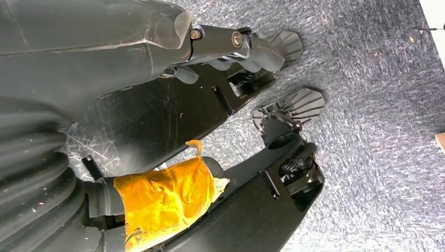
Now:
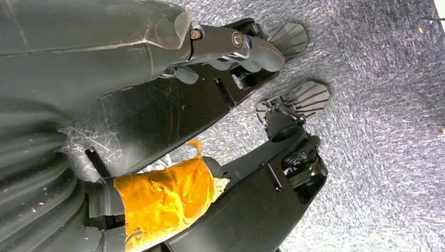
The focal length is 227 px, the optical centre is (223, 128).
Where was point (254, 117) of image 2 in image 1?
[250, 123]
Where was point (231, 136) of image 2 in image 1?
[228, 142]
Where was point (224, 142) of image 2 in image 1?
[220, 149]
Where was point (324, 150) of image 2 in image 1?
[319, 156]
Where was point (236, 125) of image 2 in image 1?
[233, 132]
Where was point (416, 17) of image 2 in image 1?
[407, 27]
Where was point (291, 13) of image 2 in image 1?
[286, 22]
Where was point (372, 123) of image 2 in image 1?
[367, 129]
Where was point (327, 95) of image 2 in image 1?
[322, 102]
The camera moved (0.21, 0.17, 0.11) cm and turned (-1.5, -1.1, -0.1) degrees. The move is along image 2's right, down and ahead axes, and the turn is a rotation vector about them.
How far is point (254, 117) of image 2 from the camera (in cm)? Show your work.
Match in image 1: (250, 123)
Lens distortion: small
Corrected for the turn = (250, 123) rotated by (1.5, 1.1, 0.1) degrees = (254, 117)
Parallax in x = 254 − 254 = 0 px, too small to triangulate
Depth by eye ≈ 78.4 cm
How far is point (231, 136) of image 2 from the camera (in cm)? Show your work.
Match in image 1: (228, 142)
Lens distortion: small
Corrected for the turn = (228, 142) rotated by (1.5, 1.1, 0.1) degrees = (232, 136)
Parallax in x = 232 − 231 = 1 px, too small to triangulate
Depth by eye ≈ 87.0 cm
